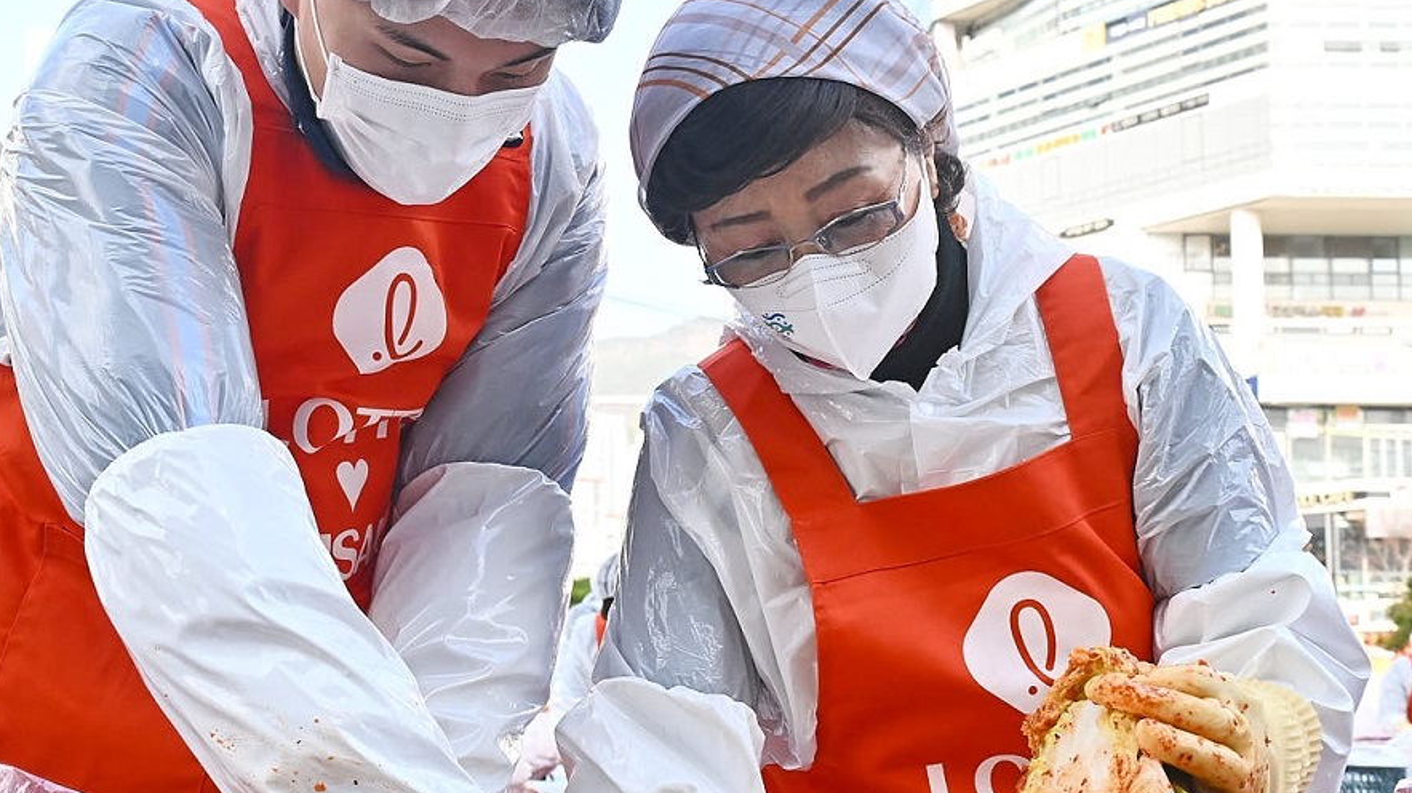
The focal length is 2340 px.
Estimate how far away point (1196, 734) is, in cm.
117.4
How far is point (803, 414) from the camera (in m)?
1.47
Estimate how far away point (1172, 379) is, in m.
1.43
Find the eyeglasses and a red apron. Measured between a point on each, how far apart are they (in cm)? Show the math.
Eyeglasses: pixel (824, 242), depth ≈ 138.6 cm
Red apron: pixel (322, 398), depth ≈ 135.3 cm
Difference in the image plane ≈ 30.9 cm
Depth difference = 138.6 − 135.3 = 3.3 cm
Total distance = √(difference in the image plane² + depth difference²) = √(30.9² + 3.3²) = 31.1 cm
